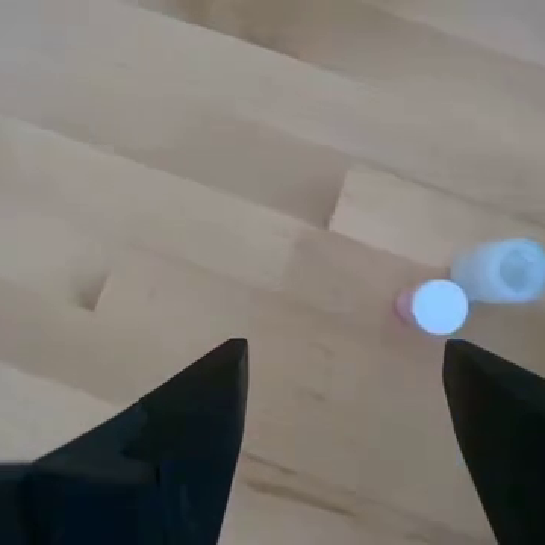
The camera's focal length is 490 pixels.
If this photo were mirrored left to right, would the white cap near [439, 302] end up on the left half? yes
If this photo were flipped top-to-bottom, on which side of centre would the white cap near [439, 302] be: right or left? right
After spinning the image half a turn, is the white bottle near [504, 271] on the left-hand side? yes
